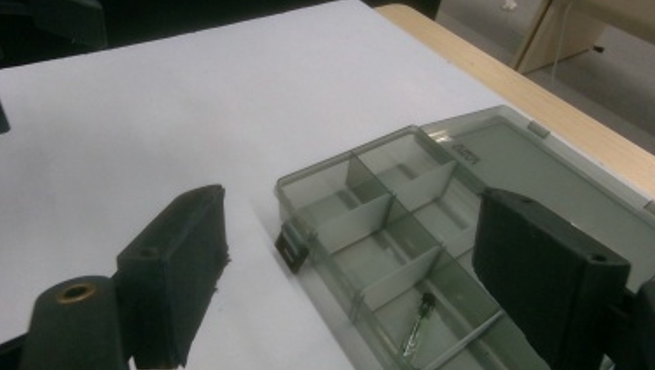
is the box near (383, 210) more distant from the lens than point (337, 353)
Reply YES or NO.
YES
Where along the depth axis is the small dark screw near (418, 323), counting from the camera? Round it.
The small dark screw near (418, 323) sits 9in from the camera.
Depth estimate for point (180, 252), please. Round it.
The camera's distance to point (180, 252) comes out to 3in.
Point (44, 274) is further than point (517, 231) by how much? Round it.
The distance from the camera to point (44, 274) exceeds that to point (517, 231) by 6in.
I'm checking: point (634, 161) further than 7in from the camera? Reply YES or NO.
YES
